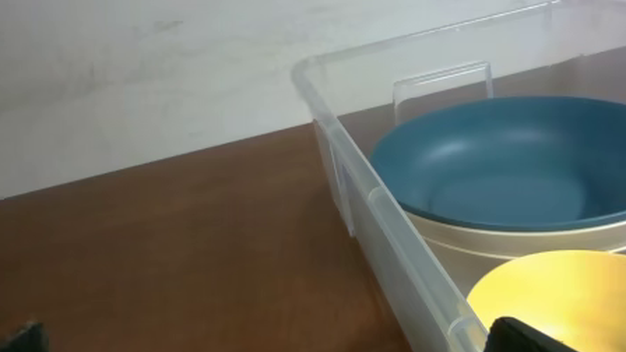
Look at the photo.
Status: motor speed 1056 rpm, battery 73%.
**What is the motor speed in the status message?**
1056 rpm

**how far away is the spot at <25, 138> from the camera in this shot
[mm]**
566mm

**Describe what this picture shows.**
A clear plastic bin holding a few bowls sits on a brown surface next to a pale wall.

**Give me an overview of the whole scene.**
A brown surface runs along a whitish wall, and its left part is mostly empty. On the right is a clear bin with a dark blue bowl resting on something cream-coloured, and a yellow bowl nearer the camera. Dark gripper tips show at the bottom edge.

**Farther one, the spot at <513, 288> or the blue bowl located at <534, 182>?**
the blue bowl located at <534, 182>

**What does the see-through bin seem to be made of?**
Clear plastic

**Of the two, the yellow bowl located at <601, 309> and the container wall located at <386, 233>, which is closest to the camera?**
the container wall

